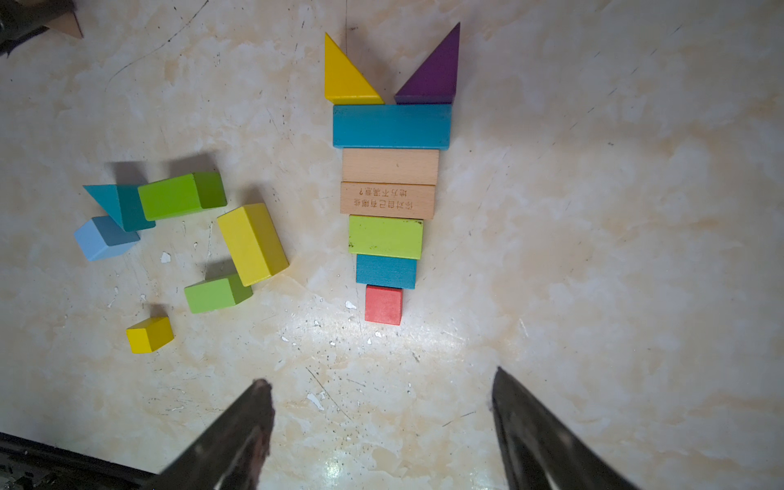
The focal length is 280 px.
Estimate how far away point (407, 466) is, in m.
0.268
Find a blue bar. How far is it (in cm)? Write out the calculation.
Location: (379, 271)
Opposite edges: (356, 268), (415, 274)
Apparent size = √((415 - 356)² + (274 - 268)²) = 59 px
True size ≈ 5.0 cm
Depth = focal length · true size / apparent size = 280 · 5.0 / 59 = 23.7 cm
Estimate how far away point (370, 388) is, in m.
0.262
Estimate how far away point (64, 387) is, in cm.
34.6
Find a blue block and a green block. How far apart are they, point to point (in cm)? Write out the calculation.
Blue block: at (417, 125), depth ≈ 20.2 cm
Green block: at (388, 237), depth ≈ 22.0 cm
Offset across the image ≈ 8.0 cm
Depth offset = 22.0 - 20.2 = 1.8 cm
Straight-line distance = √(offset across the image² + depth offset²) = √(8.0² + 1.8²) = 8.2 cm
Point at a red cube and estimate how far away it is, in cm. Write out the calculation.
Location: (382, 298)
Opposite edges: (365, 302), (402, 307)
Apparent size = √((402 - 365)² + (307 - 302)²) = 37 px
True size ≈ 3.1 cm
Depth = focal length · true size / apparent size = 280 · 3.1 / 37 = 23.5 cm
